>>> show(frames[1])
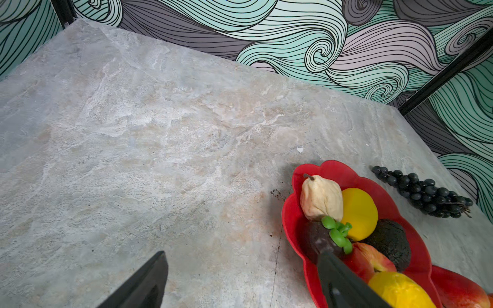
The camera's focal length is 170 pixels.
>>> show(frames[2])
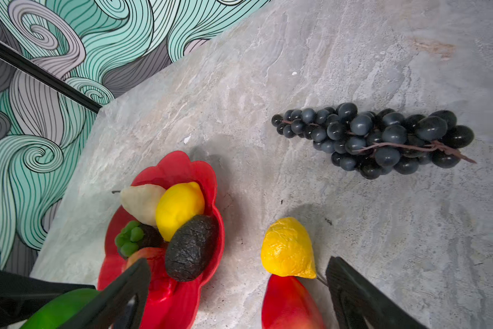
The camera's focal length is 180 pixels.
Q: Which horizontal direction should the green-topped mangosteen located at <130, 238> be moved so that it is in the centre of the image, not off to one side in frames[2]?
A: Right.
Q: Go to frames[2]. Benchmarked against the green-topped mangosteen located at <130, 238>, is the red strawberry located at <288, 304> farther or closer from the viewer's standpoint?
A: Closer.
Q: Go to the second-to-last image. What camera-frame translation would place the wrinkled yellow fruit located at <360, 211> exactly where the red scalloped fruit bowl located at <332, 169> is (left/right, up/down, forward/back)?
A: 1.4 centimeters left, 5.9 centimeters up, 5.8 centimeters forward.
